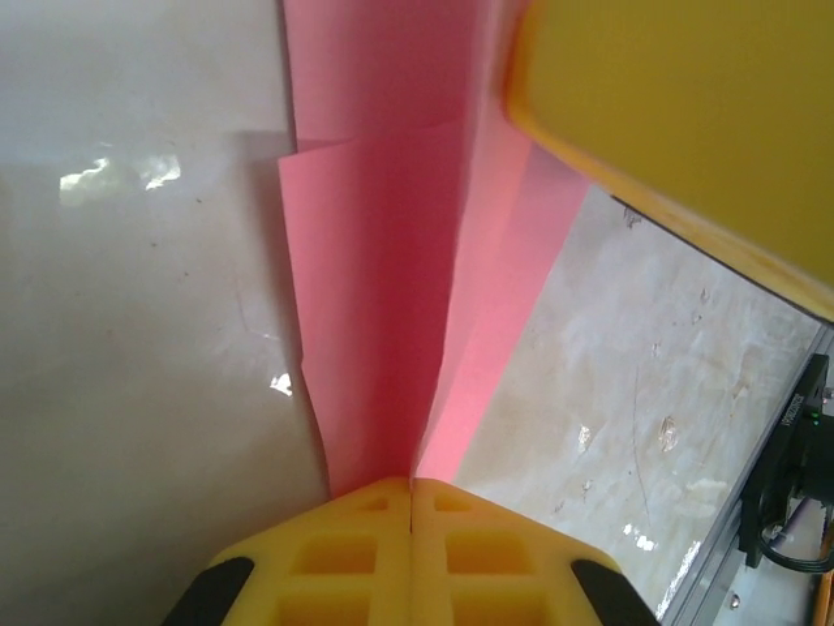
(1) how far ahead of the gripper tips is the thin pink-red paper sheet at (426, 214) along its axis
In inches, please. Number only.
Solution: 0.3
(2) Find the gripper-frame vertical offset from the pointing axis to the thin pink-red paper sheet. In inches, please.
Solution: up 2.0
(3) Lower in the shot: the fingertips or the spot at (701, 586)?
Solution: the spot at (701, 586)
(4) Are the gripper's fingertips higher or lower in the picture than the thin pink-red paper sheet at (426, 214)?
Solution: lower
